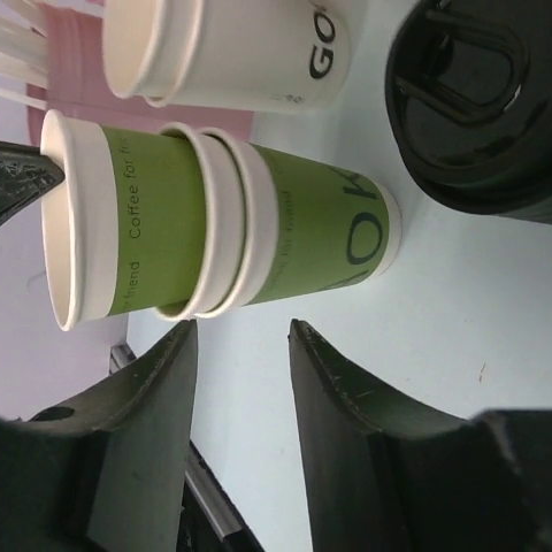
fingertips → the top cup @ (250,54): 15.2 centimetres
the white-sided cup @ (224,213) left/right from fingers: 0.7 centimetres to the left
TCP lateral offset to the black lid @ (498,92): 7.8 centimetres to the right
